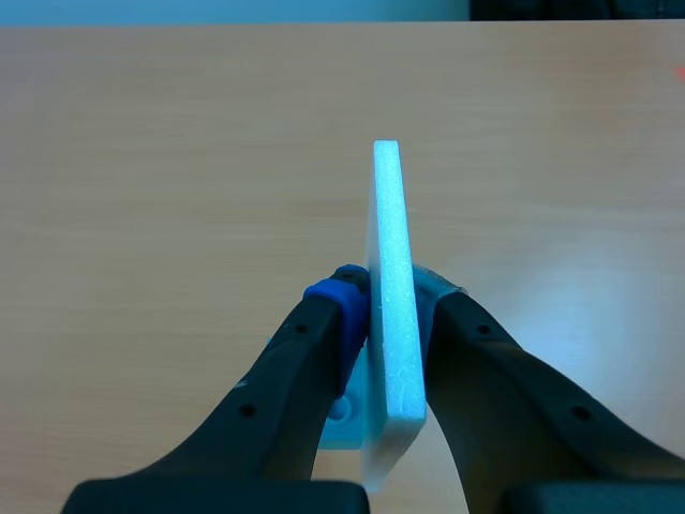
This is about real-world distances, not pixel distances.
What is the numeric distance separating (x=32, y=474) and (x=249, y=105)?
0.27 meters

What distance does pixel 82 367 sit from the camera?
20.8 centimetres

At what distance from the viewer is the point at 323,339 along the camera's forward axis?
91 mm

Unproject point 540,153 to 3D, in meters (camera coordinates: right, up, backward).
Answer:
(0.137, 0.071, -0.289)

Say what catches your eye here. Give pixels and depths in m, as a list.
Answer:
- white card (388,214): 0.106 m

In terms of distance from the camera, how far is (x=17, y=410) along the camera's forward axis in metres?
0.20

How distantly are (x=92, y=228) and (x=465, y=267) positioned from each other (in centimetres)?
22.8

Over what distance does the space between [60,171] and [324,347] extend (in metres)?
0.29

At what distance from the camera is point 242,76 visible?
0.36 m

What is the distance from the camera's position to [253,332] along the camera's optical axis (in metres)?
0.21

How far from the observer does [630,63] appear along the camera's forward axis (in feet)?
1.16

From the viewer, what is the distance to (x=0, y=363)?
212 mm

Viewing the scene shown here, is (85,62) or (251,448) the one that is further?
(85,62)

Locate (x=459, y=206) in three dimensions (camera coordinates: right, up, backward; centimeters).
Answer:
(7.2, 3.1, -26.0)

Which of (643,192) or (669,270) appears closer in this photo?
(669,270)

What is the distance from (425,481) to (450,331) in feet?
0.35

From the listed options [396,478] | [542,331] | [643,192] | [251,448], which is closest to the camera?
[251,448]

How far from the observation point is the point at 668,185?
10.53 inches
